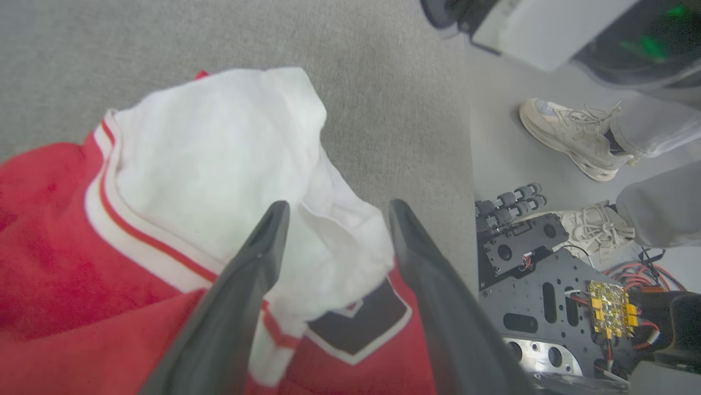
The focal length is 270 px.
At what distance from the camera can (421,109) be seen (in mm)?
215

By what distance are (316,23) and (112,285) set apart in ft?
0.700

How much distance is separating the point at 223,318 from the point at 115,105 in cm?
15.1

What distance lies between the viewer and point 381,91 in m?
0.209

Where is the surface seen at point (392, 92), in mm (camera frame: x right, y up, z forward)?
(36, 75, 211)

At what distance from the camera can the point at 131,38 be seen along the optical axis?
0.162 meters

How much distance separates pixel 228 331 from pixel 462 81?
0.259 meters

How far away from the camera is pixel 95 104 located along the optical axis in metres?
0.141

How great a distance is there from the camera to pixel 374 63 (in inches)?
8.49

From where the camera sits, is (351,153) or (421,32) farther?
(421,32)

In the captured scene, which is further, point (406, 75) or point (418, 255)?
point (406, 75)

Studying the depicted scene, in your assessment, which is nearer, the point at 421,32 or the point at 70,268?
the point at 70,268

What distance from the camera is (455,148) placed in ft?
0.690

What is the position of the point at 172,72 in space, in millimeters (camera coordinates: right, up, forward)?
(-107, 71, 160)

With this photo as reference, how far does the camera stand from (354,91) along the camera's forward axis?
0.199 metres

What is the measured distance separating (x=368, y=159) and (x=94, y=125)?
15.6cm

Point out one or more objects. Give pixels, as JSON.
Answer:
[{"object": "circuit board", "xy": [605, 308]}]

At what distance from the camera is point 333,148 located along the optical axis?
0.176 metres
